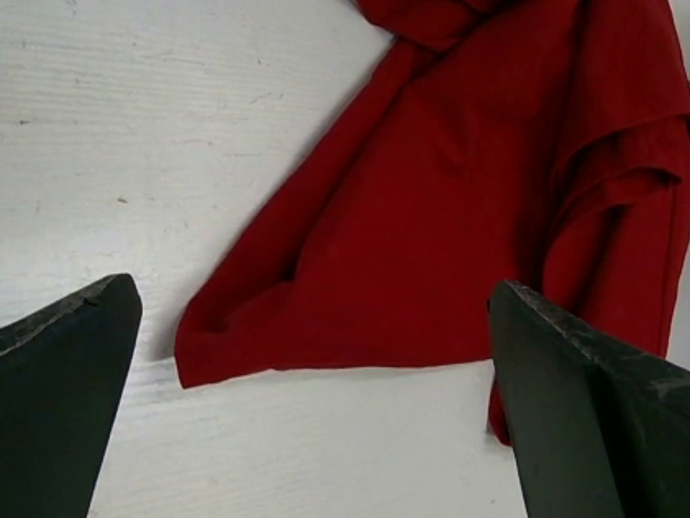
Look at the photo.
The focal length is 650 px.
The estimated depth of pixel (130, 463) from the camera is 279mm.
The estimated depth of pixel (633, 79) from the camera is 348mm.
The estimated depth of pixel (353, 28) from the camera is 313mm.
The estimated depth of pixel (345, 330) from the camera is 291mm.
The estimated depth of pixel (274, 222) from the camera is 295mm.
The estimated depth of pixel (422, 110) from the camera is 316mm.
